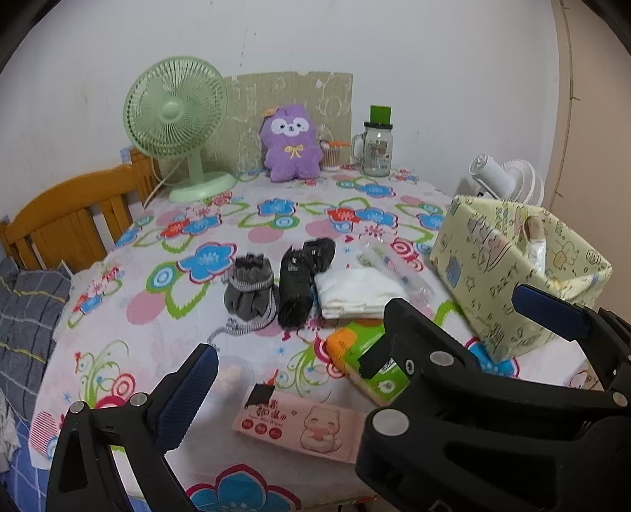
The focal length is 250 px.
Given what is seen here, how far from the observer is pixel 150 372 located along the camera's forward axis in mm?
176

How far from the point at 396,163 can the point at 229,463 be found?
2.730 ft

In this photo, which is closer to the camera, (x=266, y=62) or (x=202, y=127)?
(x=202, y=127)

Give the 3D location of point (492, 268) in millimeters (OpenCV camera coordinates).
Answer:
(152, 8, 180)

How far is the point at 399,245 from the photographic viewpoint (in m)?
0.342

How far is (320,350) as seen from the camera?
0.205m

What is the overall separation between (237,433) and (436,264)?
27.1 centimetres

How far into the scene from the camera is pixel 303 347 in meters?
0.208

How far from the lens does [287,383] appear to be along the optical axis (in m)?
0.179

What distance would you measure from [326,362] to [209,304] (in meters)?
0.141

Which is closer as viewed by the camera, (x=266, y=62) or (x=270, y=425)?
(x=270, y=425)

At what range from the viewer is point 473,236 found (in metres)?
0.207

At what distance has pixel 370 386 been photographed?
15.6 cm

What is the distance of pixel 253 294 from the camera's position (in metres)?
0.220

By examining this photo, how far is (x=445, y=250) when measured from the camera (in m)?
0.259

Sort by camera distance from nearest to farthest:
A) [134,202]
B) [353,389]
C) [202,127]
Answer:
[353,389]
[202,127]
[134,202]

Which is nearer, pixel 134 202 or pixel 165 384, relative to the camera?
pixel 165 384

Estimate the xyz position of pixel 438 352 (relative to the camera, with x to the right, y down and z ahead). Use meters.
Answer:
(0.034, 0.026, 0.060)

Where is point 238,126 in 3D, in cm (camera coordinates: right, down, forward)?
(-20.9, -35.6, 60.5)

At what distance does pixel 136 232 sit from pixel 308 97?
54.1 cm

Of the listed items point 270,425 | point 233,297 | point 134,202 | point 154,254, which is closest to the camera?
point 270,425

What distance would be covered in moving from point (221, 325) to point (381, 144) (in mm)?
545

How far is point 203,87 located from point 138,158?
12.80 inches
